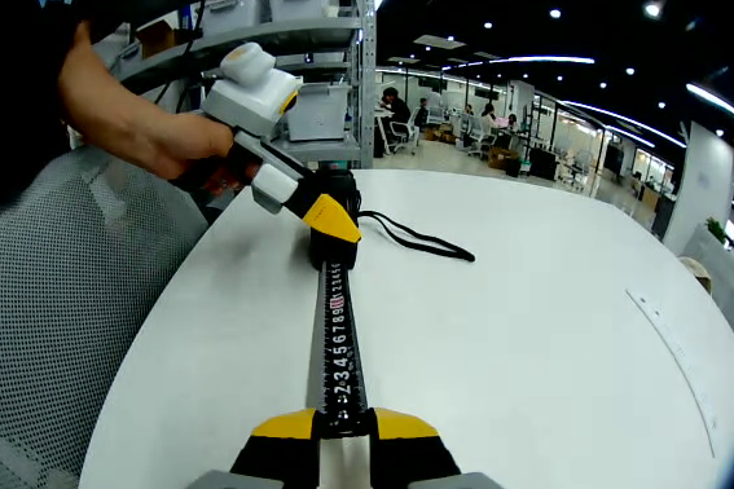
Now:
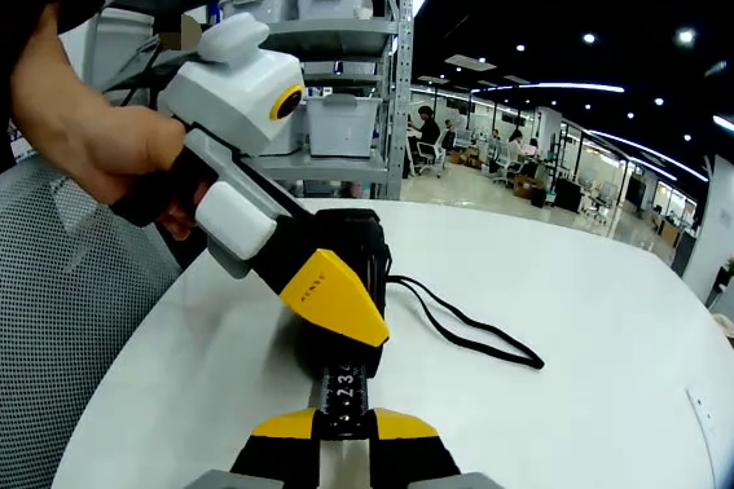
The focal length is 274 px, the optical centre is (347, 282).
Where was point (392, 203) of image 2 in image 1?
[362, 172]
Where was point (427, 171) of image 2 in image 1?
[402, 149]
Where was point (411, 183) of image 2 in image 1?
[386, 161]
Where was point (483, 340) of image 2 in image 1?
[424, 243]
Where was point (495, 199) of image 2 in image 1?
[470, 171]
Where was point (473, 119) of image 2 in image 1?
[445, 96]
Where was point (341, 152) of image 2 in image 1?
[316, 135]
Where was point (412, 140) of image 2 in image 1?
[385, 120]
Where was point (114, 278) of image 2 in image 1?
[162, 230]
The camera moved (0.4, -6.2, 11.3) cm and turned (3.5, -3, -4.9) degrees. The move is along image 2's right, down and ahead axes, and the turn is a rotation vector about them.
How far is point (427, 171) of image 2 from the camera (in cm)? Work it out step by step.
Same point in image 1: (402, 149)
Lens distortion: too large to triangulate
Depth by eye ≈ 407.3 cm
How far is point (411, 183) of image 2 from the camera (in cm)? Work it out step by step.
Same point in image 1: (386, 161)
Lens distortion: too large to triangulate
Depth by eye ≈ 357.6 cm
